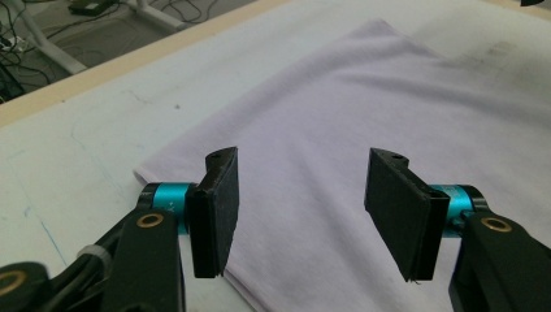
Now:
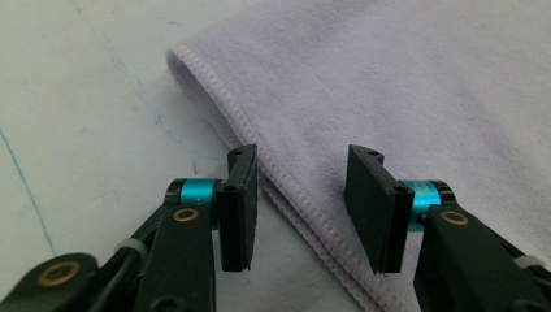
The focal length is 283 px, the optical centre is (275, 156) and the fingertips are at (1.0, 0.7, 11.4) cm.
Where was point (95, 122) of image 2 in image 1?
[95, 213]
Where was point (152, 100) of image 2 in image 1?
[128, 196]
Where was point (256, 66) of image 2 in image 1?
[183, 171]
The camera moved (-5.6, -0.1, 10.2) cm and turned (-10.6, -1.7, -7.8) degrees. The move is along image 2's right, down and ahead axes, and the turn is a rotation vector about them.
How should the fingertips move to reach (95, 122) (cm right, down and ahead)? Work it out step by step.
Same point in image 1: (95, 213)
Lens distortion: small
With the camera's turn undone = (95, 213) rotated by (10.6, 1.7, 7.8) degrees = (106, 136)
Parallax in y = 136 − 122 = 14 px
Pixels from centre = 136 − 156 = -20 px
Depth = (focal length × move down − pixels from centre × move ahead) / parallax = (283 × (-0.1) − (-20) × 10.2) / 14 = (-28.3 − (-204)) / 14 = 175.7 / 14 = 12.5 cm
Right of the camera = (x − centre x) × depth / focal length = (95 − 275) × 12.5 / 283 = -8.0 cm
Down from the camera = (y − centre y) × depth / focal length = (122 − 156) × 12.5 / 283 = -1.5 cm
From the fingertips = (right, down, depth) − fingertips = (-8.0, -1.5, 12.5) − (1.0, 0.7, 11.4) = (-9.0, -2.2, 1.1) cm
Would closing now pinch that exact spot? no
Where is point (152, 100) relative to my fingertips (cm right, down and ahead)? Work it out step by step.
Same point in image 1: (128, 196)
Lens distortion: small
With the camera's turn undone = (128, 196) rotated by (10.6, 1.7, 7.8) degrees = (138, 124)
Parallax in y = 124 − 100 = 24 px
Pixels from centre = 124 − 156 = -32 px
Depth = (focal length × move down − pixels from centre × move ahead) / parallax = (283 × (-0.1) − (-32) × 10.2) / 24 = (-28.3 − (-326.4)) / 24 = 298.1 / 24 = 12.4 cm
Right of the camera = (x − centre x) × depth / focal length = (152 − 275) × 12.4 / 283 = -5.4 cm
Down from the camera = (y − centre y) × depth / focal length = (100 − 156) × 12.4 / 283 = -2.5 cm
From the fingertips = (right, down, depth) − fingertips = (-5.4, -2.5, 12.4) − (1.0, 0.7, 11.4) = (-6.4, -3.2, 1.0) cm
Would closing now pinch that exact spot? no
